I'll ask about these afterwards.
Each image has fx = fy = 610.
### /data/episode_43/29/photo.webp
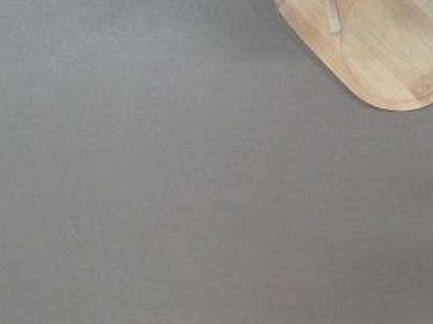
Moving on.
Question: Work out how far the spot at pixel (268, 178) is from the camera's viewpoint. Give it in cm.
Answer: 62.4

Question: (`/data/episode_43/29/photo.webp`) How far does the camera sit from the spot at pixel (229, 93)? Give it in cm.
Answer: 62.0

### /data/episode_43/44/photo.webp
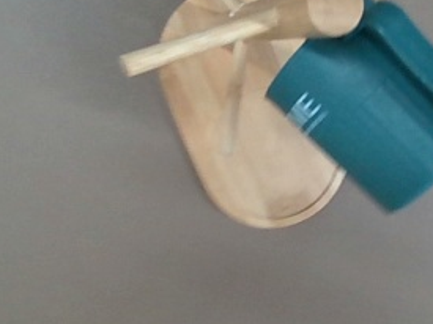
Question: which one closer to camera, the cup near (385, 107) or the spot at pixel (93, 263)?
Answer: cup near (385, 107)

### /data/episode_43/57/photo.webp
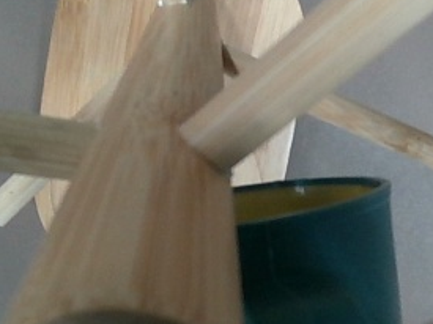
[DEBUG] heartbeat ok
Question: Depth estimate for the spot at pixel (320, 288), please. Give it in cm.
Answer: 10.6

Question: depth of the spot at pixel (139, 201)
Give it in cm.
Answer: 6.7

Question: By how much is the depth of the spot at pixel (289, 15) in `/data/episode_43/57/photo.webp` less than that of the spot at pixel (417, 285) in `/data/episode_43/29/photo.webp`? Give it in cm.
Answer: 29.7

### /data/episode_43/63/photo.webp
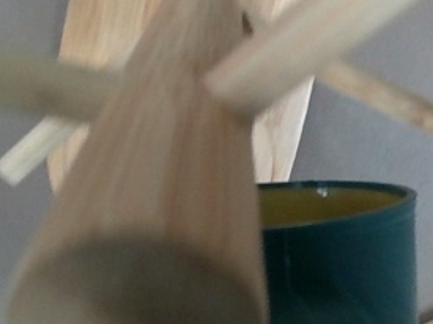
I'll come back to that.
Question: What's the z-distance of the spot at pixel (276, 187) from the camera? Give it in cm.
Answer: 17.5

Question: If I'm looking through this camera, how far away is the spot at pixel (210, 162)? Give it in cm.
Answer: 6.6

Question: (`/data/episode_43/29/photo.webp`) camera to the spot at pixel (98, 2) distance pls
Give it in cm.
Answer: 62.6

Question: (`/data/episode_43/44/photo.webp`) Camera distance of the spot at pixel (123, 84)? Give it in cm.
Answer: 52.3

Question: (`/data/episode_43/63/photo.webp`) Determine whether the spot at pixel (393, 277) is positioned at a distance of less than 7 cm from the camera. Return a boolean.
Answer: False

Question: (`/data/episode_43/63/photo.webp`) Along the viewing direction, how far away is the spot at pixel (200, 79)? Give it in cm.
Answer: 8.9

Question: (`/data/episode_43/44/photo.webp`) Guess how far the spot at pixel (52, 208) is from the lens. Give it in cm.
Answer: 53.1

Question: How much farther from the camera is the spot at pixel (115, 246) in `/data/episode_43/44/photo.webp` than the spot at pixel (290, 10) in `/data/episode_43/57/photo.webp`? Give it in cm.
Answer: 22.6

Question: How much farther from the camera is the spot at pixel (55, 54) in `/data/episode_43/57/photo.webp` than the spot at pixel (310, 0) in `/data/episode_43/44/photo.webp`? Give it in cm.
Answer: 8.4

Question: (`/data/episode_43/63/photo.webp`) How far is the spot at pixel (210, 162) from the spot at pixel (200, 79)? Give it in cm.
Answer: 2.6

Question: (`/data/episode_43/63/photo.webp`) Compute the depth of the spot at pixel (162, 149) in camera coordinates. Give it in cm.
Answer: 6.6

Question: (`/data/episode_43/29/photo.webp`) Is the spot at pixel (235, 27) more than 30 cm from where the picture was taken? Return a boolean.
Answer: True

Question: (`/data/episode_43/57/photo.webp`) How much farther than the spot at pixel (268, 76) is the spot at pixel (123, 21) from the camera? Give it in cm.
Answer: 24.4

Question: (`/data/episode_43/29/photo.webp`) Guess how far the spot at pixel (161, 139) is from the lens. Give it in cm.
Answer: 63.4

